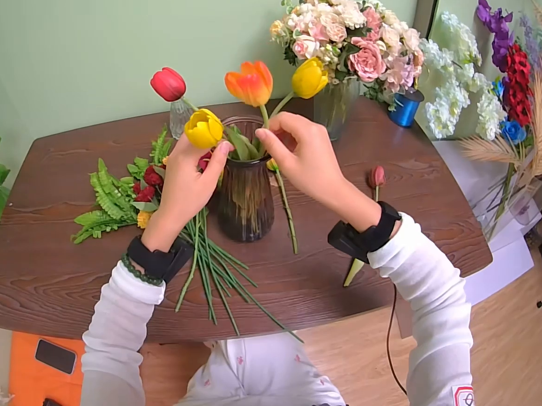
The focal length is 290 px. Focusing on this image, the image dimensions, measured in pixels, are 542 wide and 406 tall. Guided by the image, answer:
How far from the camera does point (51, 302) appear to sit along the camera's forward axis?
40.1 centimetres

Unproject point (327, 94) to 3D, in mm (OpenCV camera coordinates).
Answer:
(130, -231, 585)

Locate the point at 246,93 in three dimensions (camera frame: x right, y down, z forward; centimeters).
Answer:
(-2.0, -10.3, 25.3)

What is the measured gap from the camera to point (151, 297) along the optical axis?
0.32 m

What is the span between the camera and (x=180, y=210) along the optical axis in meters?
0.32

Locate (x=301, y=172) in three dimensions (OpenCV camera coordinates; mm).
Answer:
(33, -32, 304)

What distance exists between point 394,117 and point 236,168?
1.953ft

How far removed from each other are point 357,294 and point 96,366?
1.381 ft

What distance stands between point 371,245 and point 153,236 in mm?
254

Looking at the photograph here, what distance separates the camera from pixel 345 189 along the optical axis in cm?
30.9

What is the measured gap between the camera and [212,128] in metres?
0.27

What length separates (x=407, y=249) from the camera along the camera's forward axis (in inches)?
11.64

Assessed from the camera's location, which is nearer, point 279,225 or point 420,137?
point 279,225

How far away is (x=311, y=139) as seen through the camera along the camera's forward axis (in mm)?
295

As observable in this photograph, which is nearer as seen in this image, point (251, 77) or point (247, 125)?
point (251, 77)

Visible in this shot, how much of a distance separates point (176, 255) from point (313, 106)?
1.545 ft

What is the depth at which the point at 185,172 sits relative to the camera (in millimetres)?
314

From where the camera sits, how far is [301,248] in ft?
1.69

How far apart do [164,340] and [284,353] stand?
0.776ft

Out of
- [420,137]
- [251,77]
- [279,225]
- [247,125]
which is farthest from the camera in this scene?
[420,137]

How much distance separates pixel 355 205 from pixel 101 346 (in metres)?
0.35

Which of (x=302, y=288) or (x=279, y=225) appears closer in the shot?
(x=302, y=288)

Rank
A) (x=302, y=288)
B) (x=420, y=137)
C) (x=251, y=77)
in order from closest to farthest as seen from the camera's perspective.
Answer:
(x=251, y=77) → (x=302, y=288) → (x=420, y=137)
